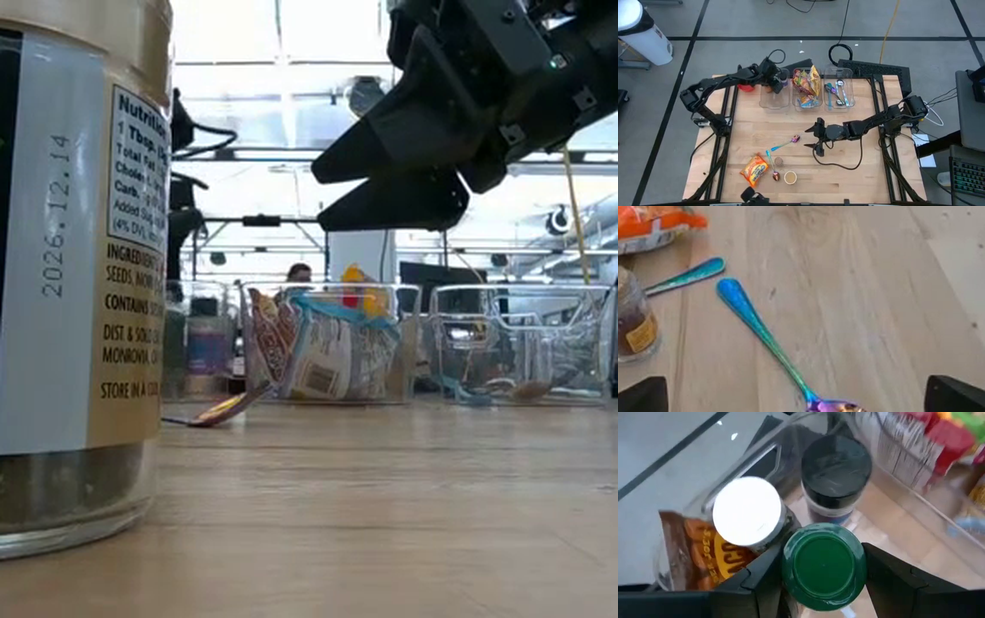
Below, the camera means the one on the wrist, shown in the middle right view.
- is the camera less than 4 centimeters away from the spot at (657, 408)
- No.
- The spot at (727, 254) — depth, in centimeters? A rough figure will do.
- I'd estimate 34 centimeters.
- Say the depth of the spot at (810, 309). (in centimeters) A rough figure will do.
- 30 centimeters, roughly.
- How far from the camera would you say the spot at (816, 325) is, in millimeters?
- Estimated at 288 millimeters.
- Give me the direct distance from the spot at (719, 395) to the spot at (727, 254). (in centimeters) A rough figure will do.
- 13 centimeters
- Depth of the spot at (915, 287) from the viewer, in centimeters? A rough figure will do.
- 31 centimeters or so.
